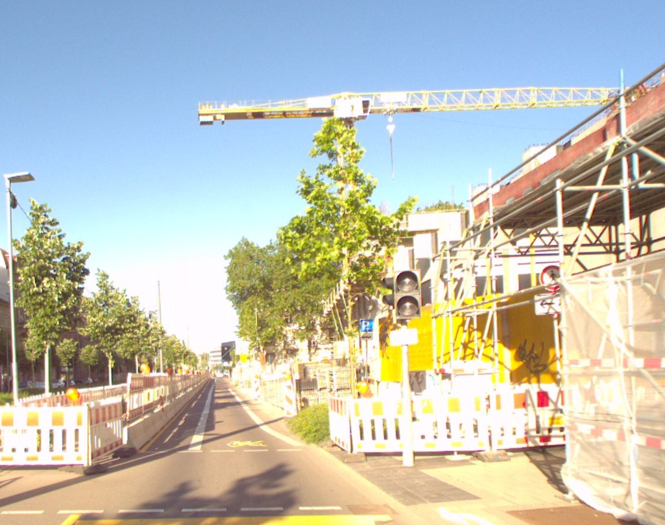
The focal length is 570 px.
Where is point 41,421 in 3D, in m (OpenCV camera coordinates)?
(-4.64, 2.42, 8.18)

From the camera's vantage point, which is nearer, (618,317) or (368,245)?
(618,317)

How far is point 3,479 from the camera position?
7.50 metres

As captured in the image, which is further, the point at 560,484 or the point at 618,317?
the point at 560,484

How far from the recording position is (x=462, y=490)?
699cm

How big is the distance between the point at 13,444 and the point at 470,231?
386 inches

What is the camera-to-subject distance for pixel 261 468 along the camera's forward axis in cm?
888

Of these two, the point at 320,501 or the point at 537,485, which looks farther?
the point at 537,485

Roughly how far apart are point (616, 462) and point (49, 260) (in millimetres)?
13844

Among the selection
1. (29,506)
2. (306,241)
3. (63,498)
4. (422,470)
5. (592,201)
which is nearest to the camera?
(29,506)

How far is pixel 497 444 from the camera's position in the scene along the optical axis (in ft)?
32.1

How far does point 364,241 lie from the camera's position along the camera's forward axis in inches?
606

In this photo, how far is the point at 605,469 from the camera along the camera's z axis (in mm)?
6090

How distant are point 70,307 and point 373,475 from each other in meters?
10.3

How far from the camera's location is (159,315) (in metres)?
44.7

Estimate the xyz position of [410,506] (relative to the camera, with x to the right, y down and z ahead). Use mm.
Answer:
(867, 2698, 6353)

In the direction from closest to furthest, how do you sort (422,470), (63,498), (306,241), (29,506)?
1. (29,506)
2. (63,498)
3. (422,470)
4. (306,241)

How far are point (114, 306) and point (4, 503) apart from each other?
20.0 meters

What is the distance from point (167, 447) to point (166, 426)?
5.14 metres

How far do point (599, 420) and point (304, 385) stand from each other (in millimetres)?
16381

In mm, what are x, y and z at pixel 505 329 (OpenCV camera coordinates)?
(3800, 1578, 13969)

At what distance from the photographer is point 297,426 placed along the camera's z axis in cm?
1417

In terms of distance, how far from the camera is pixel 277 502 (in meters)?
6.41
